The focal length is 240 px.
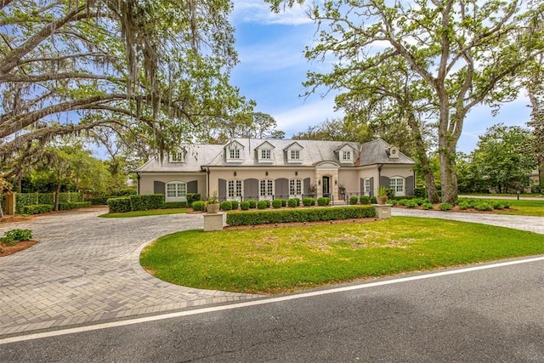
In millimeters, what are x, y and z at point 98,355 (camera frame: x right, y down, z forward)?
(-1816, 1821, 2461)

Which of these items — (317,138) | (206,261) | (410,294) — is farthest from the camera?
(317,138)

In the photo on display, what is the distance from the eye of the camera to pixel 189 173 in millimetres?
18766

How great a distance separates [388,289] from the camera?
3.93 m

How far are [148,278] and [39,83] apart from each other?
322 inches

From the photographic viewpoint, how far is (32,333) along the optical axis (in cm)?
291

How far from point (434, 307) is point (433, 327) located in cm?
59

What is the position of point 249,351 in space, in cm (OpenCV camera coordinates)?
(-24, 179, 248)

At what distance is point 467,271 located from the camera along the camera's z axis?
4.67m

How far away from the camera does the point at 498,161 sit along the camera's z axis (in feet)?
81.9

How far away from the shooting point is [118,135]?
11.2 meters

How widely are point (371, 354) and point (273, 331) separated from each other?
1078 millimetres

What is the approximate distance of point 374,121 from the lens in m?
18.0

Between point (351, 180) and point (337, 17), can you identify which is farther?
point (351, 180)

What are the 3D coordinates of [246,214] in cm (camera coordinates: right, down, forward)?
(-105, 139, 985)

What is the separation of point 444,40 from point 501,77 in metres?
3.95

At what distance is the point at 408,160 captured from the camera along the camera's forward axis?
67.7 feet

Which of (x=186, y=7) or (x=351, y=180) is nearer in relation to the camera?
(x=186, y=7)

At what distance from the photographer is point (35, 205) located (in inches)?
673

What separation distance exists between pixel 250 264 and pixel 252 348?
2642mm

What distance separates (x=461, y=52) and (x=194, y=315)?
58.4 feet

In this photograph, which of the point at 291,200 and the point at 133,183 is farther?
the point at 133,183

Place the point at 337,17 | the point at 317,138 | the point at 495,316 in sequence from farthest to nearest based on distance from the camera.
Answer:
the point at 317,138 → the point at 337,17 → the point at 495,316
